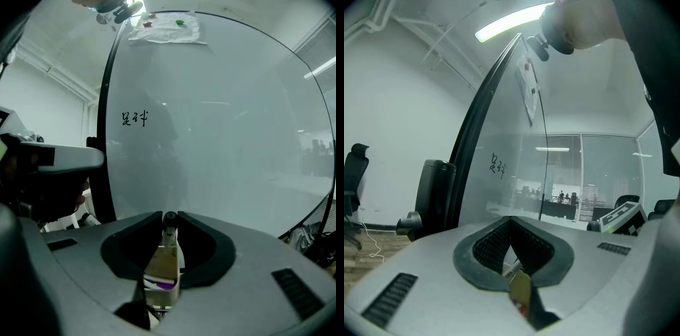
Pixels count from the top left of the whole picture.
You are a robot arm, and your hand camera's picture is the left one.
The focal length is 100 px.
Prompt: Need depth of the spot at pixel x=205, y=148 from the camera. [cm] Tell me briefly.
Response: Looks like 15.8 centimeters.

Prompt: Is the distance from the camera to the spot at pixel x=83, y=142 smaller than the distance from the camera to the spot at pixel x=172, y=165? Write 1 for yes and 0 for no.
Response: 0

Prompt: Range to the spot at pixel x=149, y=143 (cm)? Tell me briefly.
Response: That's 16.1 centimeters.

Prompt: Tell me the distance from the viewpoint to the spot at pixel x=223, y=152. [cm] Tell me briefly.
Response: About 15.4 centimeters from the camera.

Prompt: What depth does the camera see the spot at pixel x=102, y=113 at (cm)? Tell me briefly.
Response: Its depth is about 15.6 centimeters.

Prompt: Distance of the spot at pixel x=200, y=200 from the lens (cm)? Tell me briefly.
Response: 16.4 centimeters, roughly.

